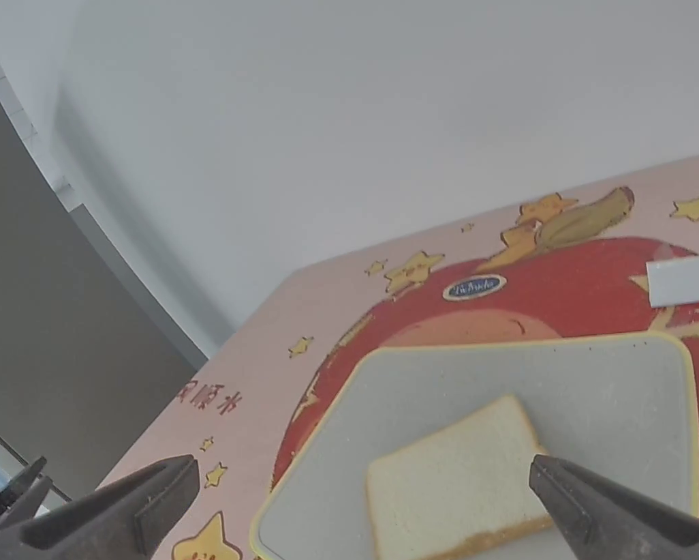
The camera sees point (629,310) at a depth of 195 millimetres.
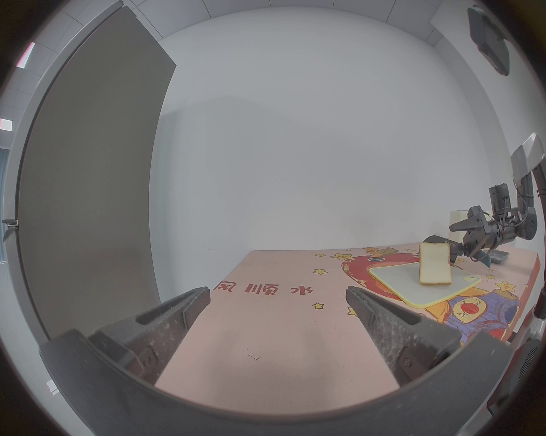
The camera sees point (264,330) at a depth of 169 millimetres.
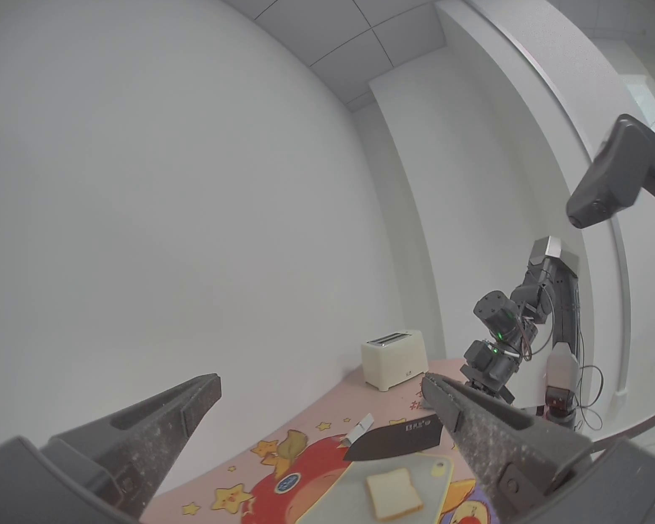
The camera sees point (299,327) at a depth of 603 millimetres.
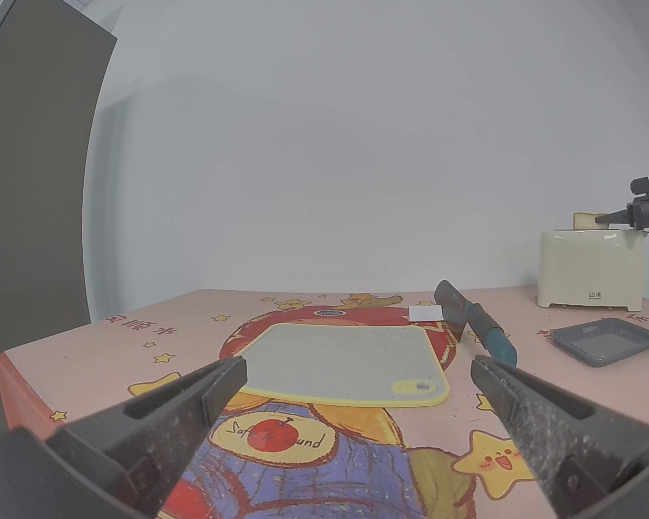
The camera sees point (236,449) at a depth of 157 millimetres.
